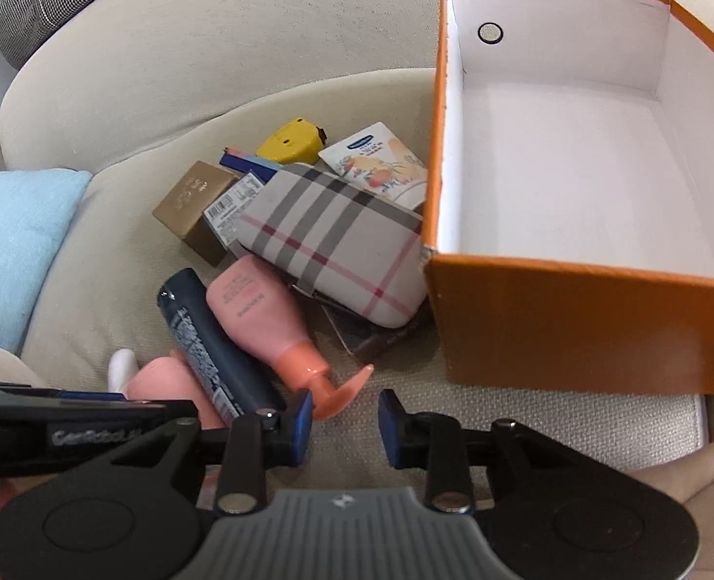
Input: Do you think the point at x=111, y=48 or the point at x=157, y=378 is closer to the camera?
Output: The point at x=111, y=48 and the point at x=157, y=378 differ in depth, and the closer of them is the point at x=157, y=378.
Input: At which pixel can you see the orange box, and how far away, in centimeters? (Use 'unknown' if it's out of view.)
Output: x=580, y=319, 9.2cm
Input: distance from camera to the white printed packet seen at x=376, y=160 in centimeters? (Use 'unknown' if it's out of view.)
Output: The depth of the white printed packet seen at x=376, y=160 is 24.9cm.
